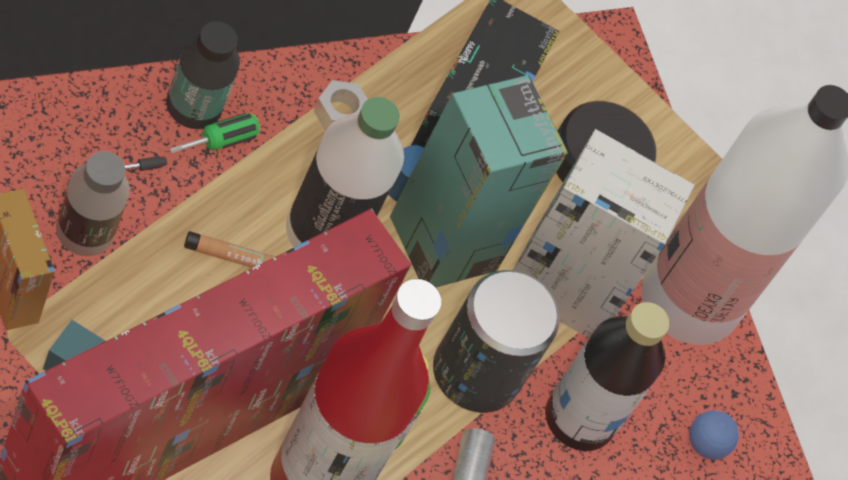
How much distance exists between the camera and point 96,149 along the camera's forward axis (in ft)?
7.416

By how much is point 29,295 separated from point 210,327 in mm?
200

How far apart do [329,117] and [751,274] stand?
0.370 meters

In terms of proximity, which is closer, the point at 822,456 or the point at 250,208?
the point at 250,208

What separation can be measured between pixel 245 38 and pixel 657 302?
76.6 cm

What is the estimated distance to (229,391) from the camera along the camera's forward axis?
2.043m

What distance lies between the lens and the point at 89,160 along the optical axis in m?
2.139

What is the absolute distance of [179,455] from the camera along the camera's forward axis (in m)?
2.103

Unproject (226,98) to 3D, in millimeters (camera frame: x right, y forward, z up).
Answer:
(-159, 2275, 114)

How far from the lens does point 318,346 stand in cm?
208.4

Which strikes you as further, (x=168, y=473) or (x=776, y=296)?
(x=776, y=296)

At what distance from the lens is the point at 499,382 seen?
7.165ft

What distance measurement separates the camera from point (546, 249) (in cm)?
222.6

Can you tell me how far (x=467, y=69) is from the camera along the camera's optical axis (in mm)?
2294

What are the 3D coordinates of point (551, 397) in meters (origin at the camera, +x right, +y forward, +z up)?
(0.101, 2.240, -0.125)

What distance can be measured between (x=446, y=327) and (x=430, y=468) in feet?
0.417

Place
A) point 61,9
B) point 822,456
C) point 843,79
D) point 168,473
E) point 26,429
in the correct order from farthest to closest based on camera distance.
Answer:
point 843,79 > point 822,456 > point 61,9 > point 168,473 > point 26,429
